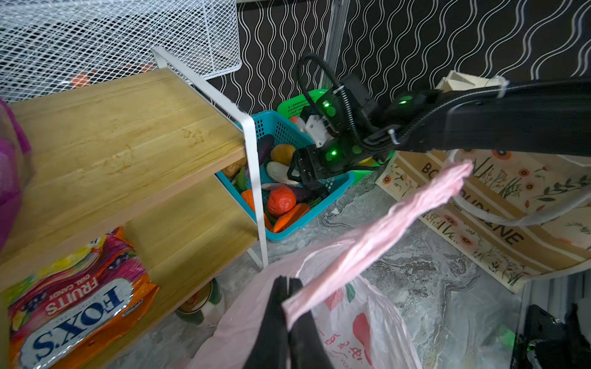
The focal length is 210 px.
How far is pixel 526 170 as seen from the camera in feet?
1.14

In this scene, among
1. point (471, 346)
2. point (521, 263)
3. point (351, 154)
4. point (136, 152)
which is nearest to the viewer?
point (136, 152)

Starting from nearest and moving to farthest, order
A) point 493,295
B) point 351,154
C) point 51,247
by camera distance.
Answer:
point 51,247 → point 351,154 → point 493,295

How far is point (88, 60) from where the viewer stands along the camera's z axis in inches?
9.23

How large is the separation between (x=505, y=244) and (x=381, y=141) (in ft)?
1.20

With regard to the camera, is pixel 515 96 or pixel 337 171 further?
pixel 337 171

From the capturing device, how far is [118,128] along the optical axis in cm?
19.4

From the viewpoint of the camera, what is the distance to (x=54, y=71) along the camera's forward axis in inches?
8.67

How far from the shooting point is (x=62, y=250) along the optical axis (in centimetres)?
12.6

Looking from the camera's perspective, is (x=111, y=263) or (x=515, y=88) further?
(x=111, y=263)

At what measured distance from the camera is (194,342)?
14.05 inches

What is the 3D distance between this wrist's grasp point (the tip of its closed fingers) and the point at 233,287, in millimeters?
382

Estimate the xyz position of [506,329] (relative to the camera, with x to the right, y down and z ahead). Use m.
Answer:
(0.419, 0.286, 0.401)

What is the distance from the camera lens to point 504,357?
14.70 inches

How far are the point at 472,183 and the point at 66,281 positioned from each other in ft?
2.18

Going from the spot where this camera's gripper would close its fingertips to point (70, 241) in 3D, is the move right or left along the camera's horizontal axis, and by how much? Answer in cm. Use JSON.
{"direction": "left", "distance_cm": 13.5}

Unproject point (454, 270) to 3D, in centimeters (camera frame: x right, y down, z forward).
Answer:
(37.6, 20.9, 47.1)

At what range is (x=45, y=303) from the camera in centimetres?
21.8

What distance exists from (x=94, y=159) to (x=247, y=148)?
0.12m

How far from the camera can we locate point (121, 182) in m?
0.15

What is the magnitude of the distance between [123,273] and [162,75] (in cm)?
23.4

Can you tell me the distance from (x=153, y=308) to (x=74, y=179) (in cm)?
17.6

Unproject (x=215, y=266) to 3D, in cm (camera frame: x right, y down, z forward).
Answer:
(-10.3, 12.1, 28.4)

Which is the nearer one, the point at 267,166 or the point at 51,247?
the point at 51,247

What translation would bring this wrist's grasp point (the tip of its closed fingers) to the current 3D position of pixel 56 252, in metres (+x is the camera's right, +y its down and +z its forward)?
(-0.141, -0.005, 0.031)

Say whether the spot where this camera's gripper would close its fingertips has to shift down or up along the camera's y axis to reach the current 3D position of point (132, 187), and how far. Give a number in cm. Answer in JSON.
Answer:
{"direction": "up", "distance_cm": 4.1}

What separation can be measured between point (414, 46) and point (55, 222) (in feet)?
2.39
